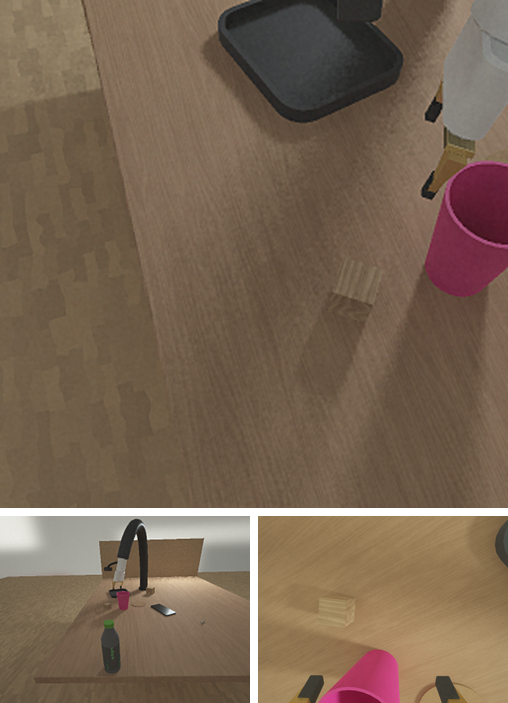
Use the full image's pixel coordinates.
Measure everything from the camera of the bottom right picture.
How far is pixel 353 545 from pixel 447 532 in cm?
11.9

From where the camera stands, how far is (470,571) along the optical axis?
0.199 meters

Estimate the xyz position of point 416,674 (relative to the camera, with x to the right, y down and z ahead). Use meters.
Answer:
(0.048, 0.094, 0.237)

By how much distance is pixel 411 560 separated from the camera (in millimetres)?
209

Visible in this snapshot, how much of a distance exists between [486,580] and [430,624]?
0.281 feet

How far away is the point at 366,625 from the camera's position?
0.778 ft

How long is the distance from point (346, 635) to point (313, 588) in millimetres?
85

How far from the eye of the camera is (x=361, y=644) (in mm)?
244

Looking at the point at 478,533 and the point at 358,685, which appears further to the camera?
the point at 478,533

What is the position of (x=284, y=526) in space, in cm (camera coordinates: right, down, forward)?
(-14.0, -11.9, 23.1)

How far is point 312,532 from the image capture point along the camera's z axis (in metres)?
0.226

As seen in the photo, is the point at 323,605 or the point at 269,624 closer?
the point at 323,605

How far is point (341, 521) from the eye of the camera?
21.6 centimetres

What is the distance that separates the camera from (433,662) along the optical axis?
229 millimetres

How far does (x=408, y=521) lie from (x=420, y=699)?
0.802 feet

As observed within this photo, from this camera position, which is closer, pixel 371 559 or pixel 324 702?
pixel 324 702

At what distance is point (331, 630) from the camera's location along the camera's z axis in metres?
0.249
